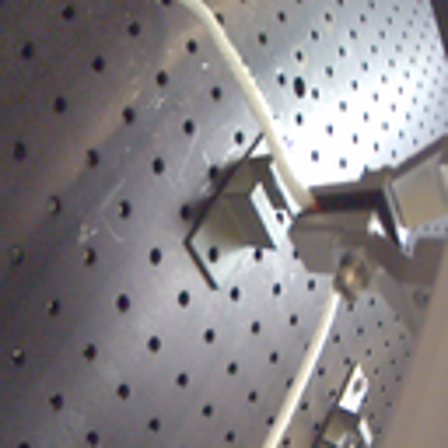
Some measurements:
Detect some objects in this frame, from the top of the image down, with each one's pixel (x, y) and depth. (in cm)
- metal bracket: [253, 208], 18.7 cm
- metal bracket: [344, 428], 26.8 cm

